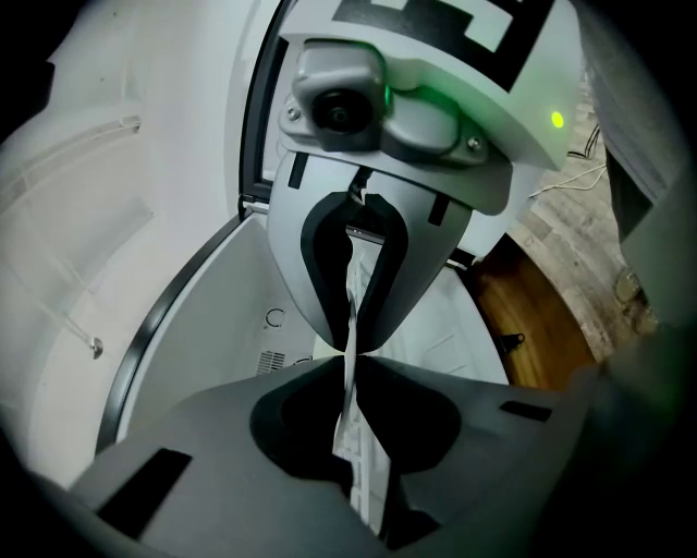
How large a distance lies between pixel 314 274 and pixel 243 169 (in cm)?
23.7

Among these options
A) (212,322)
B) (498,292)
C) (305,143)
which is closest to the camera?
(305,143)

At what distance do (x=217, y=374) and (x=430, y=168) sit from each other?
0.333 meters

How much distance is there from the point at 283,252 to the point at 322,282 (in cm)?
3.4

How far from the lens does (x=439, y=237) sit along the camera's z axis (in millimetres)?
86

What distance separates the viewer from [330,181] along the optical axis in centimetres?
8.7

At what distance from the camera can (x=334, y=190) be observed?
0.089 meters

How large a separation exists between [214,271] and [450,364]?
43.5 cm

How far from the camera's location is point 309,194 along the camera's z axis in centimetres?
9.2

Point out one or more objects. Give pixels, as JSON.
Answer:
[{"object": "thin white packet", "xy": [351, 371]}]

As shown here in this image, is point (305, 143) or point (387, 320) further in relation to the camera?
point (387, 320)

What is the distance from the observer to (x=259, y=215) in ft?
0.822

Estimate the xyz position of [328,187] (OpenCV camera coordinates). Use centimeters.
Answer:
(-1.3, -5.4, 8.9)

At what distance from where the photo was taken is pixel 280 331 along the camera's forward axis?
0.342 metres

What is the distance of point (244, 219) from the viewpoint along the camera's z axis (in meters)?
0.229

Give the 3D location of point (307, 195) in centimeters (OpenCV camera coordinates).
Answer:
(-2.6, -5.1, 9.3)

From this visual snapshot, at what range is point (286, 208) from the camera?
97 millimetres

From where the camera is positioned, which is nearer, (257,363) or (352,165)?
(352,165)
